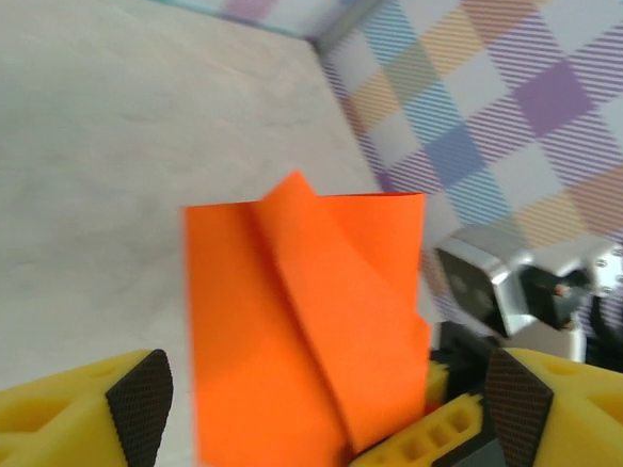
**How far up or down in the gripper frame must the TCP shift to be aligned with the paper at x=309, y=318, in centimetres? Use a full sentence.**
The gripper's vertical error to the paper at x=309, y=318, expressed in its own frame, is 2.9 centimetres down.

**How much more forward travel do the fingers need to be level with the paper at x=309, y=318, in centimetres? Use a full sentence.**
The approach depth from the fingertips to the paper at x=309, y=318 is about 5.2 centimetres.

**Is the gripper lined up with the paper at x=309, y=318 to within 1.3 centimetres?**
No.

